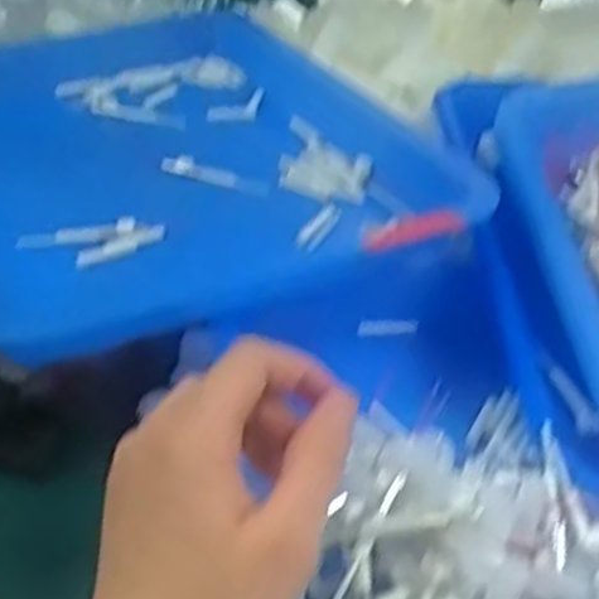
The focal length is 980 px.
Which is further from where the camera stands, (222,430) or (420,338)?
(420,338)

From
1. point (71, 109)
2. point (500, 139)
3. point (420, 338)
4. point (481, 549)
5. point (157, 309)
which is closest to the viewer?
point (481, 549)

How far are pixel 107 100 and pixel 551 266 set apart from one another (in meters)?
0.31

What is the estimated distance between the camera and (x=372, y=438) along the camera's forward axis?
36.3 cm

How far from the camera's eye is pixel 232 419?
0.30m

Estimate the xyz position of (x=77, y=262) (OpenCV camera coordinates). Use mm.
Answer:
(-105, -17, 463)

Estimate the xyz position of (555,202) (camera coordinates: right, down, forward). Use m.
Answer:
(0.126, -0.048, 0.496)

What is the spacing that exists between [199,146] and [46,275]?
152mm

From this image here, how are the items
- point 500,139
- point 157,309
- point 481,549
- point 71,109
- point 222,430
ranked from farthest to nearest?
point 71,109 > point 500,139 > point 157,309 > point 481,549 > point 222,430

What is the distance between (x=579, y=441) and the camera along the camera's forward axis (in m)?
0.41

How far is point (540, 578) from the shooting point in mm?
340

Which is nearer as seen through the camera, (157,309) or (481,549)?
(481,549)

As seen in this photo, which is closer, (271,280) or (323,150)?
(271,280)

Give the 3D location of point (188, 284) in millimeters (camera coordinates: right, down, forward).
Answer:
(-51, -7, 449)

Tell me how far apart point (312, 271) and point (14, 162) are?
0.20 meters

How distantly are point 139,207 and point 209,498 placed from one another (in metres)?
0.26

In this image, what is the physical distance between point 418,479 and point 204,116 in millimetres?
333

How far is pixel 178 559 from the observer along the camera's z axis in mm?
278

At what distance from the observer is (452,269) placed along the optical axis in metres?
0.50

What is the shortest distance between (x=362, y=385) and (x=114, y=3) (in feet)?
1.61

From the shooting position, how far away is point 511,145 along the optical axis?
0.54 m

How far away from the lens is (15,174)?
1.790ft

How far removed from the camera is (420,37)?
66.2cm
